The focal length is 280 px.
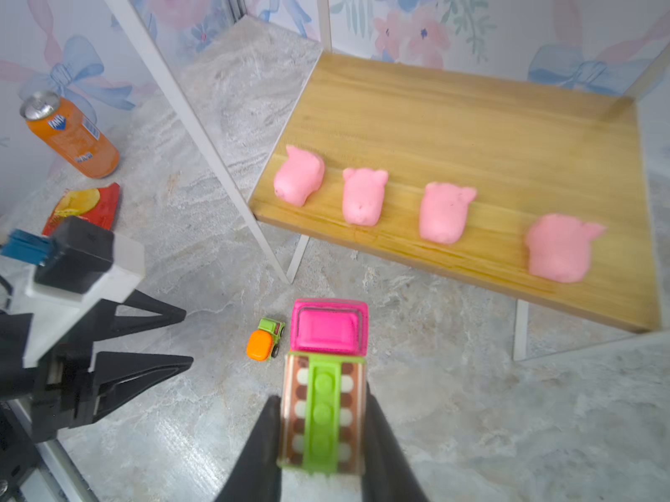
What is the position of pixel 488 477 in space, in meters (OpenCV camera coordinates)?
(0.152, 0.211, 0.288)

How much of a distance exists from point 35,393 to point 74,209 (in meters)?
0.339

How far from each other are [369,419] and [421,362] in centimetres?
27.9

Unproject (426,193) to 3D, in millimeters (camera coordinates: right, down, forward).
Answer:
(64, -38, 202)

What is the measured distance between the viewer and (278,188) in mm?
209

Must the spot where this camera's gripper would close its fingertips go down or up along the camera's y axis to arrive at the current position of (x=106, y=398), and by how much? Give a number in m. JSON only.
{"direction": "down", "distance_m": 0.059}

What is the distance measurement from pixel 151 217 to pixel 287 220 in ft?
1.048

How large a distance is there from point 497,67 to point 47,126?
26.04 inches

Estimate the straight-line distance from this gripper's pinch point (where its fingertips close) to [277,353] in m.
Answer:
0.260

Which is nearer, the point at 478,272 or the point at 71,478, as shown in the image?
the point at 478,272

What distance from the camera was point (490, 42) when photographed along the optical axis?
1.438ft

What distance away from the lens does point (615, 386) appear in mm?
318

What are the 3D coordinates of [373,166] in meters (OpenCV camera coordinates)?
(0.031, -0.067, 0.240)

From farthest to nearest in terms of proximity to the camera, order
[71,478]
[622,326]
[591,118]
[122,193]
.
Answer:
[122,193]
[71,478]
[591,118]
[622,326]

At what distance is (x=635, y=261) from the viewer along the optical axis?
0.200 meters

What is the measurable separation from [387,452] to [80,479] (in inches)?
16.35

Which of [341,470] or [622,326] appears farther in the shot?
[622,326]

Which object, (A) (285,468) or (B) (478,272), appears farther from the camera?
(B) (478,272)

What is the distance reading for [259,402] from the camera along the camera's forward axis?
1.044 ft

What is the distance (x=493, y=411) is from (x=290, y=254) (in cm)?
29.2

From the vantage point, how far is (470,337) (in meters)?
0.340

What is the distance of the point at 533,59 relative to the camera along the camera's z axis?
16.72 inches

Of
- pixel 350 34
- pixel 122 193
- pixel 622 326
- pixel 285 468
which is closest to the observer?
pixel 285 468

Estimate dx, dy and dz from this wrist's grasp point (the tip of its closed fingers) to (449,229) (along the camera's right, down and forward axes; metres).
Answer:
(0.081, -0.064, 0.095)

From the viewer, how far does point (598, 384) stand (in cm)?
31.9

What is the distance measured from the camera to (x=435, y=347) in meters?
0.337

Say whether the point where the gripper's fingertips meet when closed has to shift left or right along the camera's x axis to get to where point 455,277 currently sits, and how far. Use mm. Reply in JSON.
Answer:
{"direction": "right", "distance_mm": 92}
